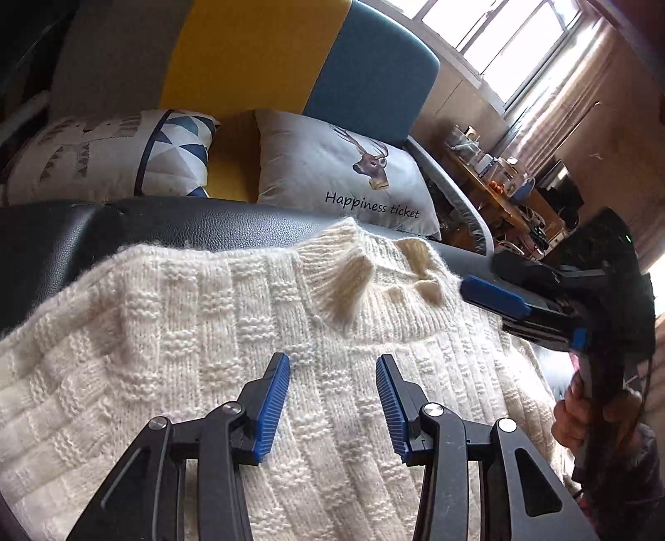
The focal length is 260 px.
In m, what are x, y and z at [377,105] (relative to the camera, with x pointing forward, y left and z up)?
(0.598, -0.131, 0.543)

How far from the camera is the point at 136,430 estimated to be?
6.8 cm

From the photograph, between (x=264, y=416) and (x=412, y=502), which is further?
(x=412, y=502)

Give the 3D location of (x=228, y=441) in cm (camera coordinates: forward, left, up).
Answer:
(6.1, 3.0, -4.4)

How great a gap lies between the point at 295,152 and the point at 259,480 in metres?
0.524

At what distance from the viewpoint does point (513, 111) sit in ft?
3.169

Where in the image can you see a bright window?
(498,29)

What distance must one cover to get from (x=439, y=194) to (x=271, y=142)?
1.744 feet

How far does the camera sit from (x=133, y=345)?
0.083 m

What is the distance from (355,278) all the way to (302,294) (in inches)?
1.32

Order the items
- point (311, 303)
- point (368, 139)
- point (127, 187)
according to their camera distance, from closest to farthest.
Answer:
point (311, 303), point (127, 187), point (368, 139)

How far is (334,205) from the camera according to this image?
514mm

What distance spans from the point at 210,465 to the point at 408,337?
151mm

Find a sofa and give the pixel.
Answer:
[249, 54]

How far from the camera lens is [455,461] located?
5.2cm

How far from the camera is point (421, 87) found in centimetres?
58.8

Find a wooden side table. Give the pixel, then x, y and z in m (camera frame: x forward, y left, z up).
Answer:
(510, 213), at (0.872, -0.767, 0.334)

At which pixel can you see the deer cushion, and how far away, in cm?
(341, 175), 50.1 cm

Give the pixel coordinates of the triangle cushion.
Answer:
(108, 158)

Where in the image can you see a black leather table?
[216, 227]

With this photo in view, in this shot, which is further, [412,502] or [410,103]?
[410,103]

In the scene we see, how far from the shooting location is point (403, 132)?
697mm

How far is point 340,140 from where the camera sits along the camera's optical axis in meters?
0.519
